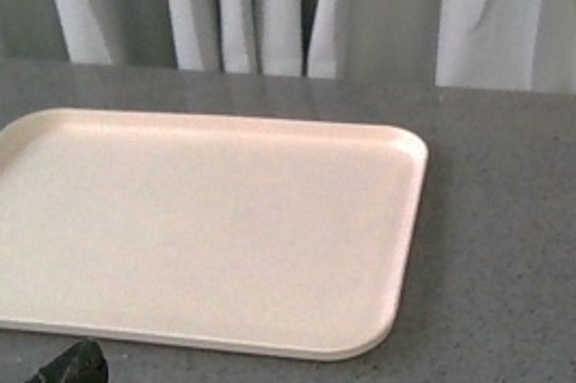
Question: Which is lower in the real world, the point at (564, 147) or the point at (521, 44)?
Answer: the point at (564, 147)

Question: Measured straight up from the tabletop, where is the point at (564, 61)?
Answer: about 3.2 cm

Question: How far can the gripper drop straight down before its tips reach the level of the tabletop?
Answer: about 23.8 cm

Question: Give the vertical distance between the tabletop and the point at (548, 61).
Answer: about 3.3 cm

